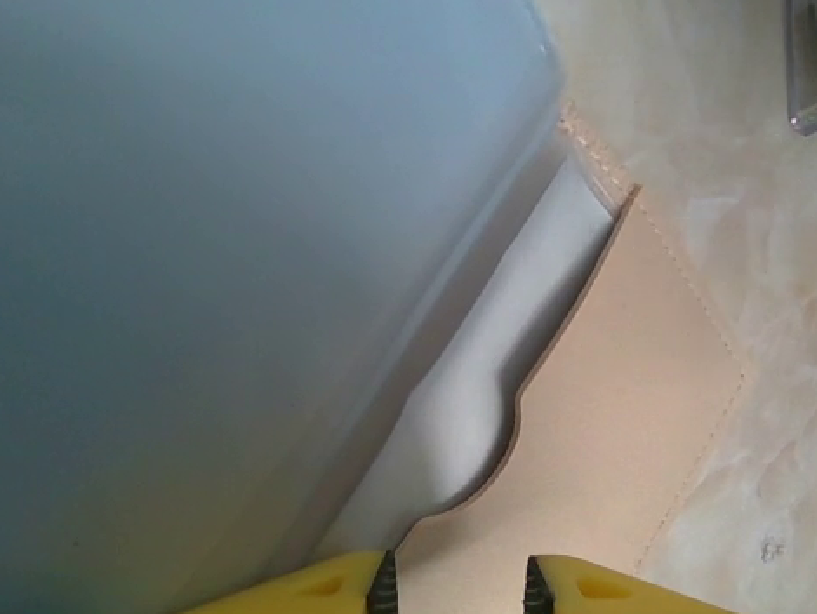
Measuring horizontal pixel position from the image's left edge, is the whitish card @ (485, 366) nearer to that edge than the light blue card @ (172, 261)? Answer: no
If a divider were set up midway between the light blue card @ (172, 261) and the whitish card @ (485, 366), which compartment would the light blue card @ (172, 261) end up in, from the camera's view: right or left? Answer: left
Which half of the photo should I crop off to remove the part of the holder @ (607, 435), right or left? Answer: right
